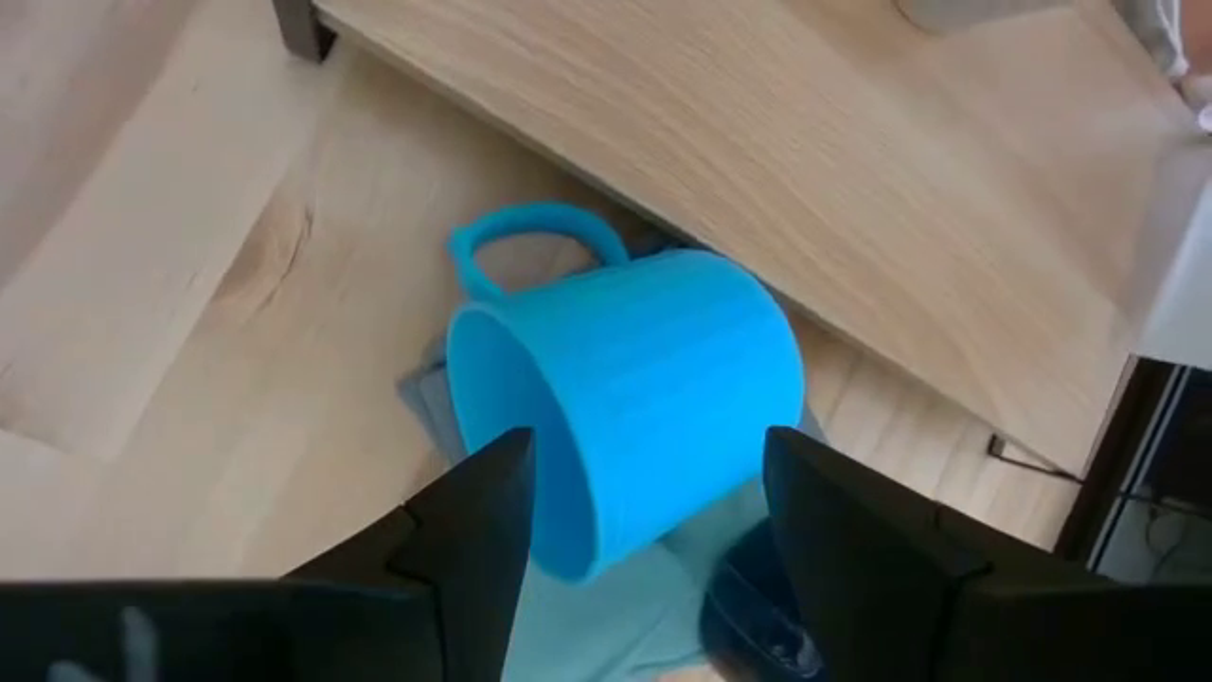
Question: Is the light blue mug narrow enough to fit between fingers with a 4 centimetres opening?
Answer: no

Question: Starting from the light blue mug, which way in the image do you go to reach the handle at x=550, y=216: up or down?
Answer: up

